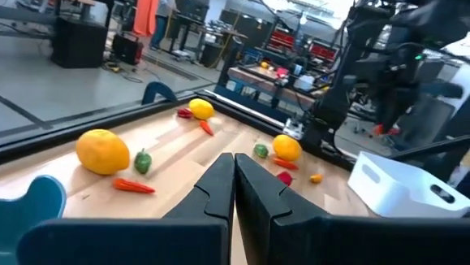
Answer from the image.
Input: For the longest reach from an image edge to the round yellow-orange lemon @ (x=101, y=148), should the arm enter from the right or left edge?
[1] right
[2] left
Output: 1
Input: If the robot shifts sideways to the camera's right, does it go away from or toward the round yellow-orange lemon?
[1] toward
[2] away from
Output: 2
